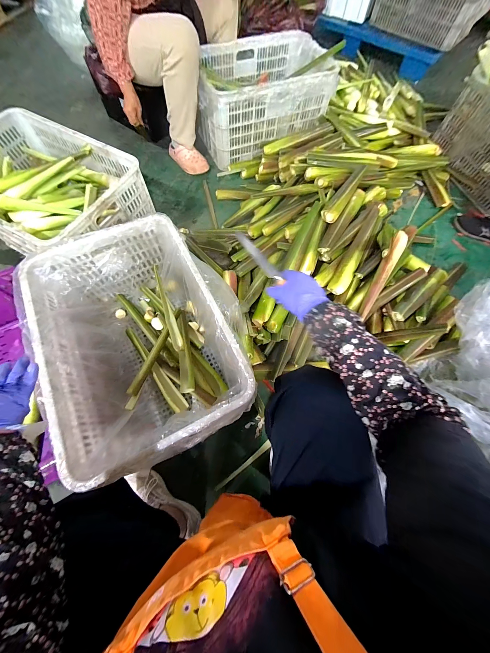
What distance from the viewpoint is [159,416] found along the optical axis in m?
0.74

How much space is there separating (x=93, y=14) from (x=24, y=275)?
1004 millimetres

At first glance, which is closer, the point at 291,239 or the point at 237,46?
the point at 291,239

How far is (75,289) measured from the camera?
0.73 metres

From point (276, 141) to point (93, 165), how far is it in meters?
0.81

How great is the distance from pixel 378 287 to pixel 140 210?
0.86 m

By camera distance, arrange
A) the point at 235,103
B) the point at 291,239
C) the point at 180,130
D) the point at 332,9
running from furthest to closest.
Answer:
the point at 332,9 → the point at 180,130 → the point at 235,103 → the point at 291,239

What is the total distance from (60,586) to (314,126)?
5.568 ft

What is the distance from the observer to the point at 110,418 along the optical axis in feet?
2.16

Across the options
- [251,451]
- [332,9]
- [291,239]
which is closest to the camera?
[251,451]

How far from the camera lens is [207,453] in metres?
0.73

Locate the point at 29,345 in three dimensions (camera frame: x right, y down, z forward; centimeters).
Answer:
(-48.7, 4.3, 52.5)

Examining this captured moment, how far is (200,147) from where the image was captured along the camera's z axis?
4.104ft

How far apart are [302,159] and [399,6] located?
1559 mm

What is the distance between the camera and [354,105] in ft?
4.27

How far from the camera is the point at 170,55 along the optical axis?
0.85 meters

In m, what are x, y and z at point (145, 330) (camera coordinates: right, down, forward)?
(-0.346, 0.013, 0.807)

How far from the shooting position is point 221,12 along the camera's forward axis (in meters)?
1.01

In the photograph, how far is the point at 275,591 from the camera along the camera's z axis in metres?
0.20

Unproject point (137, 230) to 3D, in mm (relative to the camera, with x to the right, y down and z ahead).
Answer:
(-310, -276, 668)

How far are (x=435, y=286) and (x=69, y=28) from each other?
2.18 metres

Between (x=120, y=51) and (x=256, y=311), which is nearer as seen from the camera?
(x=256, y=311)

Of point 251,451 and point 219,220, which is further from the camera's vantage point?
point 219,220
